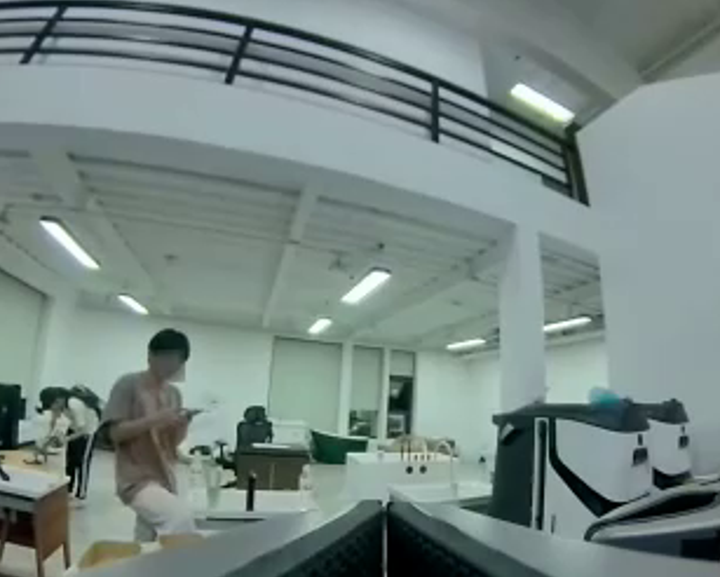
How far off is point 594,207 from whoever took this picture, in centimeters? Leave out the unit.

287.1

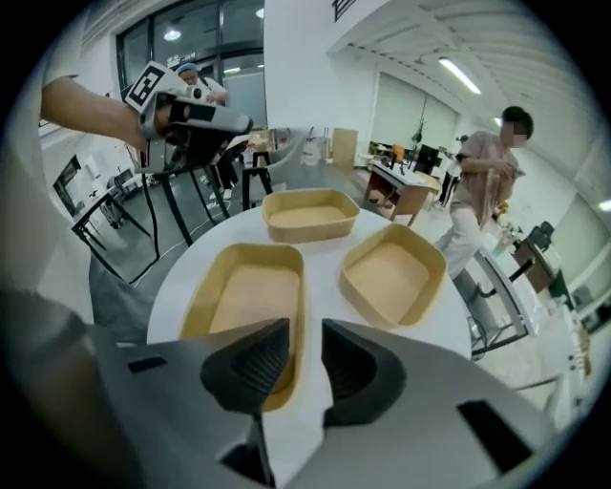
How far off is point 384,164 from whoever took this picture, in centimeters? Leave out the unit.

132.8

